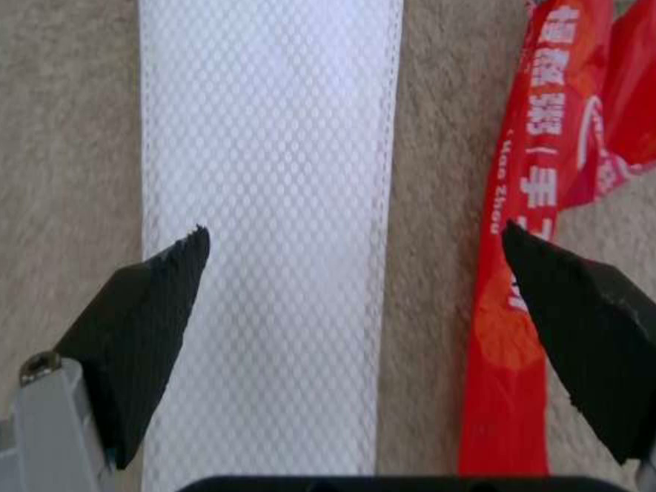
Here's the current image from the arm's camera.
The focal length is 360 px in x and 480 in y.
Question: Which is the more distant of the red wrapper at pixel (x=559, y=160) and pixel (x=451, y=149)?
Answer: Pixel (x=451, y=149)

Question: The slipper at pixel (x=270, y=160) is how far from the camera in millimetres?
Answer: 165 millimetres

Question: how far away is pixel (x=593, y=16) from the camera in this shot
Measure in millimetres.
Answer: 153 millimetres

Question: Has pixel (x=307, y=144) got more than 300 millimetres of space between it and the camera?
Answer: Nope

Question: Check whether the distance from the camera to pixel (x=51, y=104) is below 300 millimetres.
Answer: Yep

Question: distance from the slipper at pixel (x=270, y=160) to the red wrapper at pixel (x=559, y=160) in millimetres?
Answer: 123 millimetres

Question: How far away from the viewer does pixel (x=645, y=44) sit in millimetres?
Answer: 165 millimetres

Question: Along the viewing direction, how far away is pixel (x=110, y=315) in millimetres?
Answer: 78 millimetres

